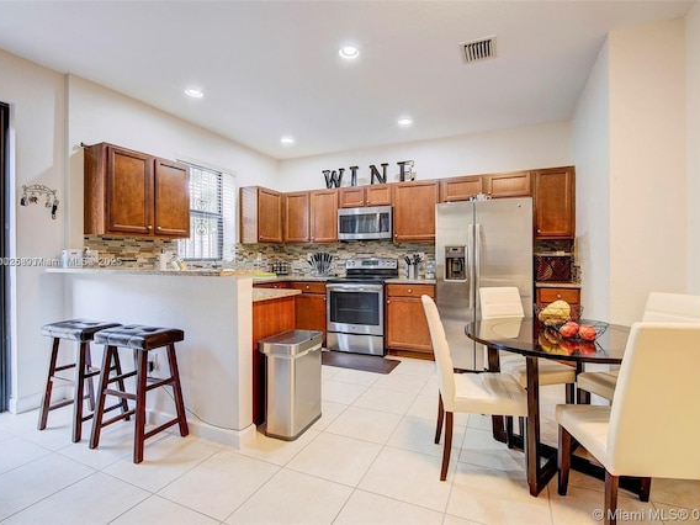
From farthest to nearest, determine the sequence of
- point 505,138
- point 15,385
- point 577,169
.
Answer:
point 505,138
point 577,169
point 15,385

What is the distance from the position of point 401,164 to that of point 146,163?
3.05 meters

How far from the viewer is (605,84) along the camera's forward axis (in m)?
2.59

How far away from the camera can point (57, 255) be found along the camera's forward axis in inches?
120

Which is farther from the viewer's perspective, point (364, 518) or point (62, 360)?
point (62, 360)

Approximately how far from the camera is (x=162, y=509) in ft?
5.54

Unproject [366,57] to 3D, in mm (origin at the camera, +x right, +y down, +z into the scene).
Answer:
(136, -1644, 2784)

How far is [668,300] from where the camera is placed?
7.15 ft

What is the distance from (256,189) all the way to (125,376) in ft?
10.0

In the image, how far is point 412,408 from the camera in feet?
9.20

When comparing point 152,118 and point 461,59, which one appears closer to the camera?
point 461,59

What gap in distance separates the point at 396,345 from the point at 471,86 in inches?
116

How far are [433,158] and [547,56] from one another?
6.82 feet

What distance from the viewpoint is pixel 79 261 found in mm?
3063

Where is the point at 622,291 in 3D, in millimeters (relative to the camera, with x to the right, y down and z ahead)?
(1974, 208, 2464)

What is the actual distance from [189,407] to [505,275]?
3161 mm

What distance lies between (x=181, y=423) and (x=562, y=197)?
4170mm

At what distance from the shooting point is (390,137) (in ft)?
15.3

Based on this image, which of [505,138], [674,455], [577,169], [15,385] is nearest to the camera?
[674,455]

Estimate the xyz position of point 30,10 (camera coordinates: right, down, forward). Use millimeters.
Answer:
(-2075, -1639, 2316)

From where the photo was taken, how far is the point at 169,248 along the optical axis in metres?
3.94

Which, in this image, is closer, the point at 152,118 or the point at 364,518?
the point at 364,518

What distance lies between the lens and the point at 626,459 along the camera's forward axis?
4.44 feet
